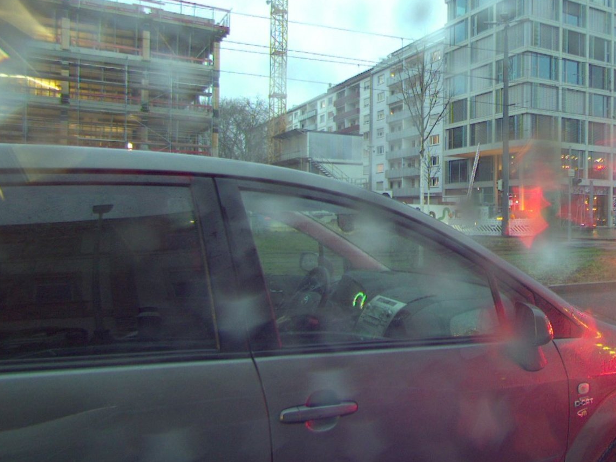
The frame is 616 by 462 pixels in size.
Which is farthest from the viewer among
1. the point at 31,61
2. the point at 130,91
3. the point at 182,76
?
the point at 130,91

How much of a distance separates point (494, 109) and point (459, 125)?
5.97 m

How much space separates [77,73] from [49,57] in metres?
4.21

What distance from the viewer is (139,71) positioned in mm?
42314

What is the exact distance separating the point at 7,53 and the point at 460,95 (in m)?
44.8

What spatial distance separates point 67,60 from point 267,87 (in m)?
27.8

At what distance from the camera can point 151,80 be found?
48853 millimetres

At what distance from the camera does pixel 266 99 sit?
67.3 metres

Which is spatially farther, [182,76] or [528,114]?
[528,114]

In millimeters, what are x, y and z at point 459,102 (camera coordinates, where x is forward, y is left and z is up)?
(61735, -18219, 14748)

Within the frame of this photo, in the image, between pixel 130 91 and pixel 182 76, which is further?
pixel 130 91

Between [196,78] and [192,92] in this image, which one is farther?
[192,92]

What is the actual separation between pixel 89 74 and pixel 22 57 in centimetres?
800

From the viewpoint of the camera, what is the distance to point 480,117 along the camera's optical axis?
58.5 meters

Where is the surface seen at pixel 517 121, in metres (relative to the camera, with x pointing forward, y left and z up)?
(52.77, -21.74, 10.85)

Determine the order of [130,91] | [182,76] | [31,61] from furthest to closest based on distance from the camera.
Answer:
[130,91]
[182,76]
[31,61]

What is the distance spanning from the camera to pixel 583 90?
181ft

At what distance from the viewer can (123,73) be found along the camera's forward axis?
41.7 m

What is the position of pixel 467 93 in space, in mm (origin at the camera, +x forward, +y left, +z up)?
(60277, -18612, 15372)

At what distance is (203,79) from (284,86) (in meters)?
19.7

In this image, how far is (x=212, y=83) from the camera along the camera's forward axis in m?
45.1

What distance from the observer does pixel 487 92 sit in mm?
57524

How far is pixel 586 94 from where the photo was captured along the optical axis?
5568 centimetres
